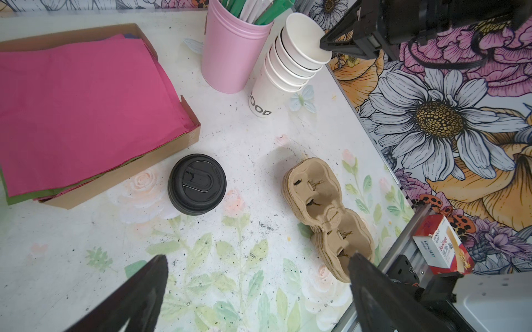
Sideways bump of the black lid with the gripper: leading edge is left or right, camera view? -> Left.
From the camera's view, which side of the gripper is the black lid on, left or right? -> Left.
If the photo were rotated 360 degrees, which side would the cardboard tray located at (123, 175) end up on, right or left? -> Left.
